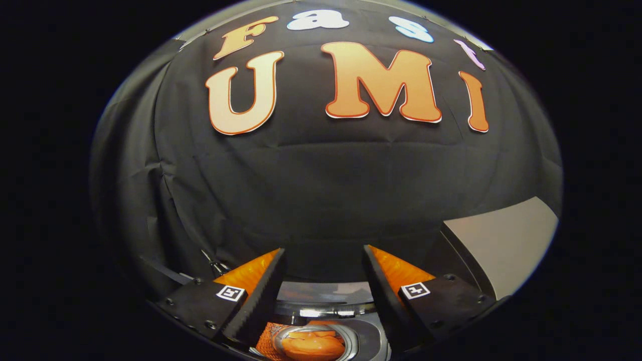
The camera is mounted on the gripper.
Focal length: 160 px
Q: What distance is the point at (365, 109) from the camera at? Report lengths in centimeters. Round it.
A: roughly 37 cm
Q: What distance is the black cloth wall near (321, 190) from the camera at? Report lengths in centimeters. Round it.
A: roughly 46 cm
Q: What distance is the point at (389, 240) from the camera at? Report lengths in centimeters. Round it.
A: roughly 51 cm
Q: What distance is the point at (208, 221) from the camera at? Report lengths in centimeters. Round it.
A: roughly 58 cm
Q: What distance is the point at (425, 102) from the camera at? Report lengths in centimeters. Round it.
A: roughly 35 cm
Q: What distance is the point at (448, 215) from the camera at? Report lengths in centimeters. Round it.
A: roughly 47 cm
